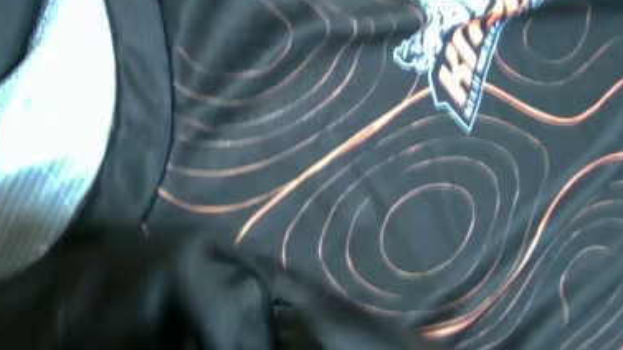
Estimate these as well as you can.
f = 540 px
> Camera distance of point (250, 193) in mm?
177 millimeters or so.
> Camera distance of point (425, 42) in mm?
215 millimeters or so.
> Camera distance of point (185, 38) in mm?
161 millimeters or so.
> Camera distance of point (128, 48) in mm?
152 millimeters or so.
> Camera distance of point (498, 139) in mm?
241 millimeters or so.
> Camera distance of point (243, 217) in mm?
176 millimeters or so.
> Camera-to-point (137, 147) range in mm?
155 millimeters.
> If you measured straight from point (425, 42) to point (137, 147) with a ruler, what would you get in mm?
That's roughly 122 millimeters.
